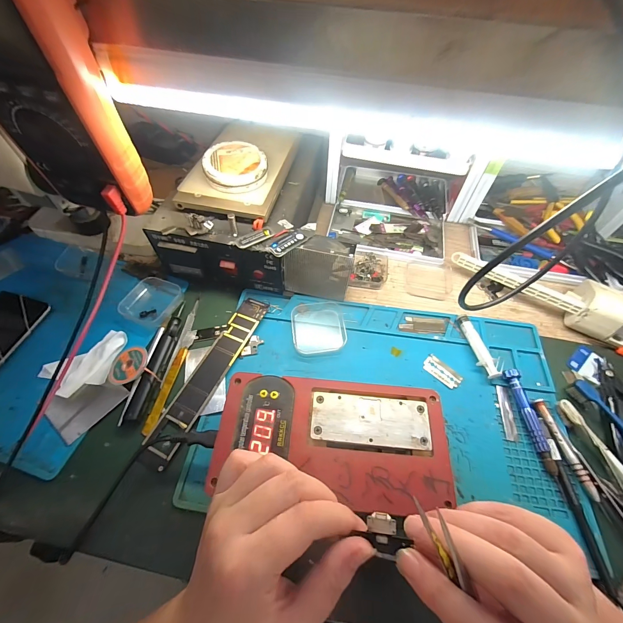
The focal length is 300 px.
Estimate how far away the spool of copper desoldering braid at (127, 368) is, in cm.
33.1
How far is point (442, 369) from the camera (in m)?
0.342
